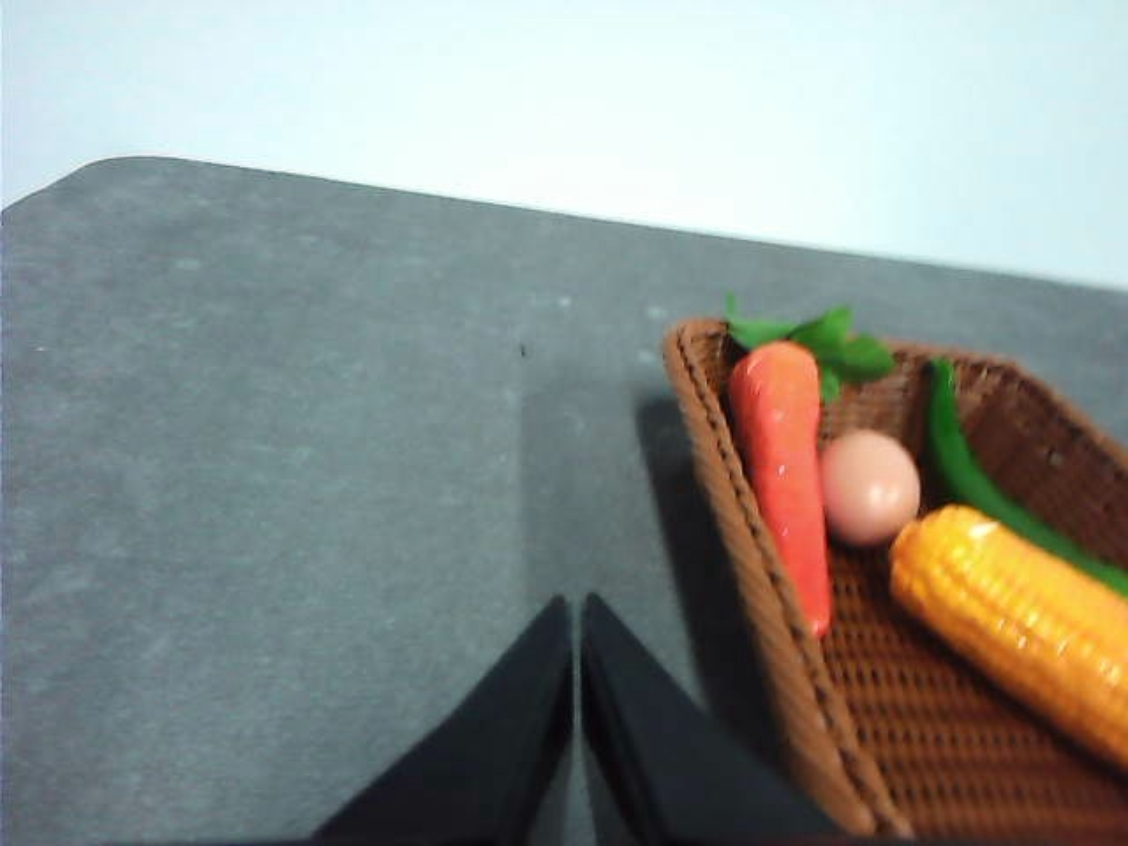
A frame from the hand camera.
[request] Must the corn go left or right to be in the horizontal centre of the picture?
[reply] Left.
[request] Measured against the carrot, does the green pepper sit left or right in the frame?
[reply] Right.
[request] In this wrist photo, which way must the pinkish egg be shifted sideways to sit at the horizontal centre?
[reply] Left.
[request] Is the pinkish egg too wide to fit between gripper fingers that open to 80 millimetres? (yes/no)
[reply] No.
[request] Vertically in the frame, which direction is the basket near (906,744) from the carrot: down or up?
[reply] Down.
